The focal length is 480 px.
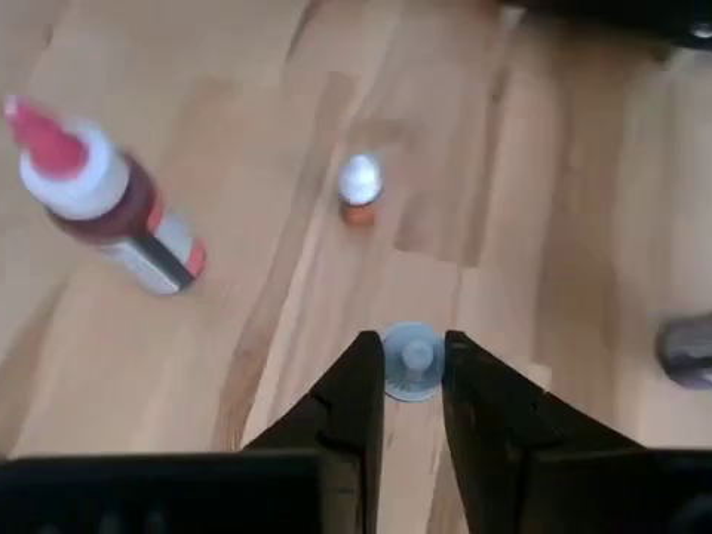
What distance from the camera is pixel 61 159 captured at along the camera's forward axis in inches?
5.53

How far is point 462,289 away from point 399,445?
8.2cm

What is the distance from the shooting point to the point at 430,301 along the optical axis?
24.1cm

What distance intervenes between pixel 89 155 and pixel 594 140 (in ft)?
0.843

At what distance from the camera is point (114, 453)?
0.215m

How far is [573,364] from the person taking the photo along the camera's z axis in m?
0.232

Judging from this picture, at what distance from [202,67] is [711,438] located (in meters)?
0.333

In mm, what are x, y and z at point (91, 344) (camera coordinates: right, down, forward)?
(-123, 36, 226)

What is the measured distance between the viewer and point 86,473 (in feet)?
0.117

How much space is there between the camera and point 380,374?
0.082 metres

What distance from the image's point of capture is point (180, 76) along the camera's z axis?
0.282 m

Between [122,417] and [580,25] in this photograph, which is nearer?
[122,417]

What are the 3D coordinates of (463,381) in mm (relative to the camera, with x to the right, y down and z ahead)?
(18, 20, 81)

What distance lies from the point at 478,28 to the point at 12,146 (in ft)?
0.913

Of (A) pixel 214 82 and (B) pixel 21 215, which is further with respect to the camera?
(A) pixel 214 82

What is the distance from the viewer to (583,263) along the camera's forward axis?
0.820 ft

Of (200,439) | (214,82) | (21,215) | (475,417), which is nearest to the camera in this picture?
(475,417)
